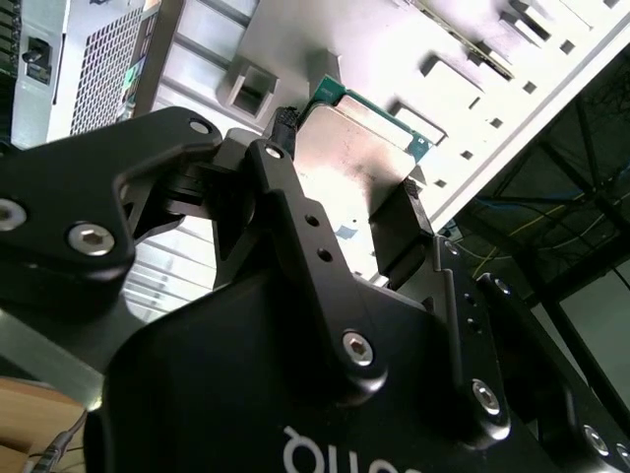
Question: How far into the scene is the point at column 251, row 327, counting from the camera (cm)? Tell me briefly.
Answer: Approximately 7.1 cm.

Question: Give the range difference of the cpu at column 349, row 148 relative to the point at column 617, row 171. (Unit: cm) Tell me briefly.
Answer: Roughly -119.4 cm.

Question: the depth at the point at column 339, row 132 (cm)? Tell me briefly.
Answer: Roughly 13.7 cm.

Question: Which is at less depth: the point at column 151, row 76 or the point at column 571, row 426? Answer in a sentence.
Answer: That's the point at column 571, row 426.

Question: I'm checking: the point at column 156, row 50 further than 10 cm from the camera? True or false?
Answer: true

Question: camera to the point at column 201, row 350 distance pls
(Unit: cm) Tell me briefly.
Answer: About 6.3 cm.

